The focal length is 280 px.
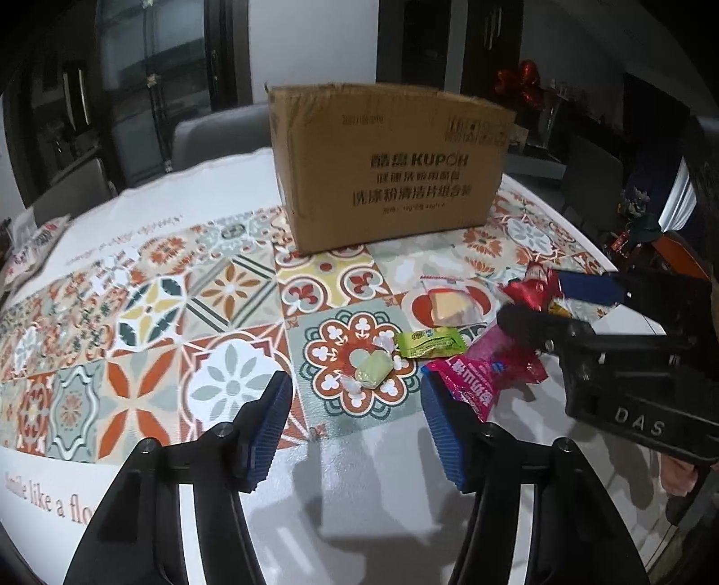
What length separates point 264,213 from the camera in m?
0.321

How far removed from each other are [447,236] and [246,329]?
23.1 cm

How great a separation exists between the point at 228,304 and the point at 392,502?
0.643ft

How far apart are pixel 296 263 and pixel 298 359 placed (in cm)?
10.4

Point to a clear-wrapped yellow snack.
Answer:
(450, 307)

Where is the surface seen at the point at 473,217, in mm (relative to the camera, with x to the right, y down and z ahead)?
(138, -104, 295)

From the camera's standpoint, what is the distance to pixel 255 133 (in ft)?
1.710

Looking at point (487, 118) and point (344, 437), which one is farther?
point (487, 118)

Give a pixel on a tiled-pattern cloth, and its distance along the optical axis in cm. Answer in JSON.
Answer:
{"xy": [148, 311], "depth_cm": 21.3}

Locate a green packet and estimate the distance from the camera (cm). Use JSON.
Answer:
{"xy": [429, 341], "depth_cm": 18.4}

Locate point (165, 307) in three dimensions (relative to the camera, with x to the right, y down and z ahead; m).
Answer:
(-0.180, 0.001, 0.217)

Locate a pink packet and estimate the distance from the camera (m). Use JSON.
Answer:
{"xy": [483, 374], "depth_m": 0.152}

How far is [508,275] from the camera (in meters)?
0.255

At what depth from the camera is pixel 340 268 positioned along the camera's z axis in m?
0.252

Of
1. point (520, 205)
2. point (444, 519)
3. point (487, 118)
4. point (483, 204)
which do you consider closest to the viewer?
point (444, 519)

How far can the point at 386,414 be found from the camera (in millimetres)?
164

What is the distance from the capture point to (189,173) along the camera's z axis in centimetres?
45.4

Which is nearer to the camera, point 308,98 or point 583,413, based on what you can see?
point 583,413

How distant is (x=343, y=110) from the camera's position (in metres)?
0.165

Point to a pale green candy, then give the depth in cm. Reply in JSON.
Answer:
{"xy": [372, 368], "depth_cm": 17.3}

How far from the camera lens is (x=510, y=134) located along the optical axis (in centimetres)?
21.5

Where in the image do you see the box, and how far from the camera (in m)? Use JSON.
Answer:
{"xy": [387, 167], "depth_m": 0.213}

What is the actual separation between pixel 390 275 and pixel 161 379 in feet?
0.704
